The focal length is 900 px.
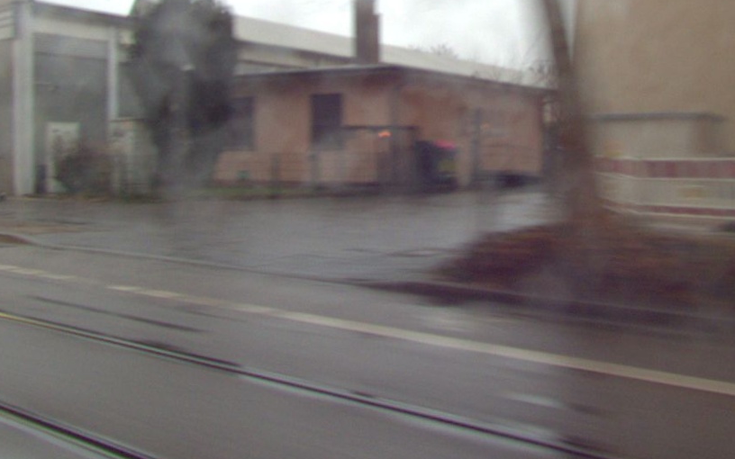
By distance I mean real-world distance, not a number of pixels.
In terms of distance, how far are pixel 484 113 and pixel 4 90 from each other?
49.3 ft

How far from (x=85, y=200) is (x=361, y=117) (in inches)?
300

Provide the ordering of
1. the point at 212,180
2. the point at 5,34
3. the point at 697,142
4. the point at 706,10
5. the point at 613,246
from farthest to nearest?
the point at 5,34 > the point at 212,180 > the point at 706,10 > the point at 697,142 > the point at 613,246

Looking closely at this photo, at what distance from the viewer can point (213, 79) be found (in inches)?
908

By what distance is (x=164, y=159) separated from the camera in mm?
23170

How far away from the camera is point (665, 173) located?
13735mm

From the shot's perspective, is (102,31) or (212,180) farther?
(102,31)

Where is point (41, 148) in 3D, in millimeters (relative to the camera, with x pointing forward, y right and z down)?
(26869, -9641, -2362)

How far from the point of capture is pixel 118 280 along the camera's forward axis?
34.0 feet

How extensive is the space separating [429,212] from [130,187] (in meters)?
9.10

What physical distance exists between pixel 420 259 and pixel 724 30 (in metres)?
12.5

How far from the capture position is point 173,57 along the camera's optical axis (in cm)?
2237

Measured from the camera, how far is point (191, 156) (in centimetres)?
2315

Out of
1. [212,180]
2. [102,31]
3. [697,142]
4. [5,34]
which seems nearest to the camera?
[697,142]

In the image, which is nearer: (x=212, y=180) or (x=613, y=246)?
(x=613, y=246)

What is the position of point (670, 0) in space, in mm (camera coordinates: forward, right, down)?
(20265, 7046, -5150)

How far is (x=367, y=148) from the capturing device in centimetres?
2471

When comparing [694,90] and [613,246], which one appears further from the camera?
[694,90]

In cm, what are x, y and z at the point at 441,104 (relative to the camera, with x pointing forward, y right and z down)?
(2711, 228, -371)

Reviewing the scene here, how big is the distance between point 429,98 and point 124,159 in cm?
895

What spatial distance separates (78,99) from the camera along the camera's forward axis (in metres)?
27.9

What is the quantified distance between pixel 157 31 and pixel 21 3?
5827mm

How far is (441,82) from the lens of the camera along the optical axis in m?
27.1
